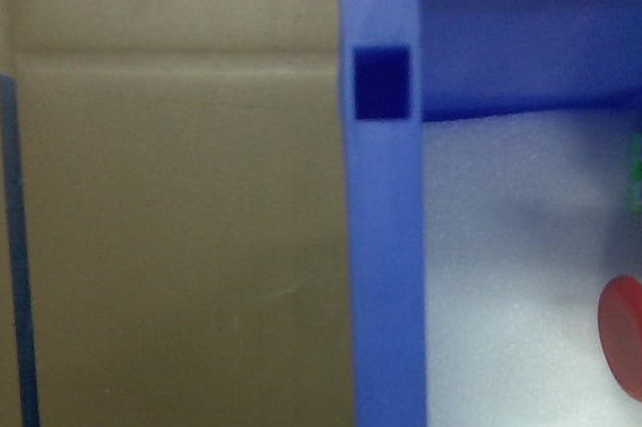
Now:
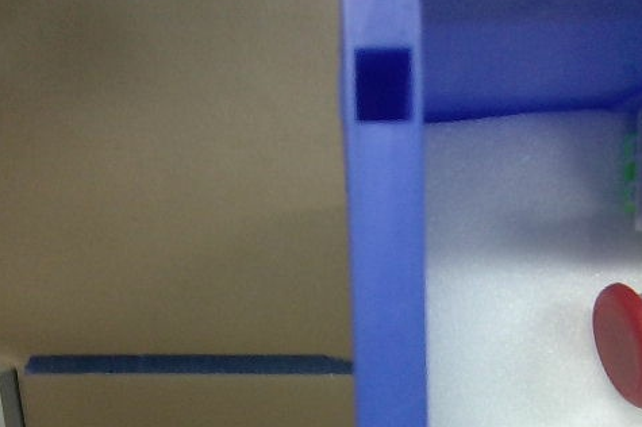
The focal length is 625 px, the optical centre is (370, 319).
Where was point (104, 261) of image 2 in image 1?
out of view
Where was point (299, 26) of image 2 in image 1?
out of view
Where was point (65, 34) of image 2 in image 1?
out of view
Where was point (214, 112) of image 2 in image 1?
out of view
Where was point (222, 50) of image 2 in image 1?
out of view
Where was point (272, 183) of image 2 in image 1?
out of view
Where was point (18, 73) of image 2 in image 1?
out of view
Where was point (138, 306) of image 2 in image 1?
out of view
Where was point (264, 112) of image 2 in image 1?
out of view
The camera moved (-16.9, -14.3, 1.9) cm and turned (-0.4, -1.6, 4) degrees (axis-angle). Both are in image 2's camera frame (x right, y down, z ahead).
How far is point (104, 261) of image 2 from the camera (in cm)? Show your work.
Same point in image 1: out of view, so can't triangulate
Depth by eye ≈ 30.4 cm
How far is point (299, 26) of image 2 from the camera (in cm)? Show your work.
Same point in image 1: out of view, so can't triangulate
Depth by eye ≈ 27.7 cm
